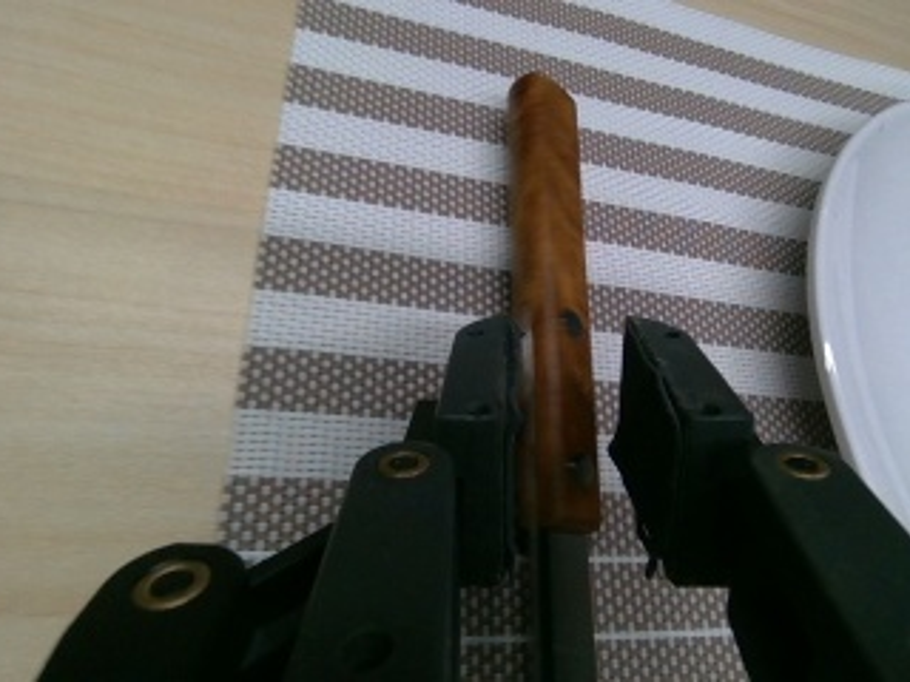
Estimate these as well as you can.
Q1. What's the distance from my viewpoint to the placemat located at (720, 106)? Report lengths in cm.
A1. 17.6 centimeters

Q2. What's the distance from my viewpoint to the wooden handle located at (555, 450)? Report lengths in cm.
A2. 9.0 centimeters

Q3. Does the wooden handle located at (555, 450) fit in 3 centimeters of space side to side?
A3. yes

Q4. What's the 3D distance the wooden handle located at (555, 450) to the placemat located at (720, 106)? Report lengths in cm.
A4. 13.0 centimeters

